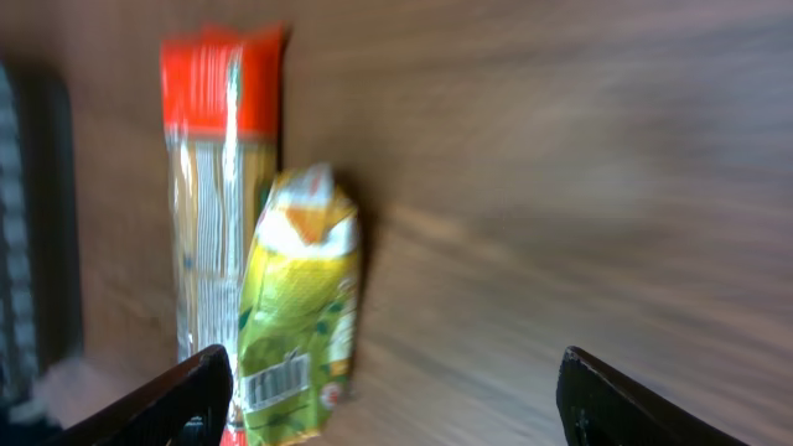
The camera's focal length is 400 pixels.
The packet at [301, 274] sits 0.182 m from the camera.
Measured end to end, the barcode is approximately 0.035 m.
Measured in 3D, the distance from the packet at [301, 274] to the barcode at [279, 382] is 0.063 m.
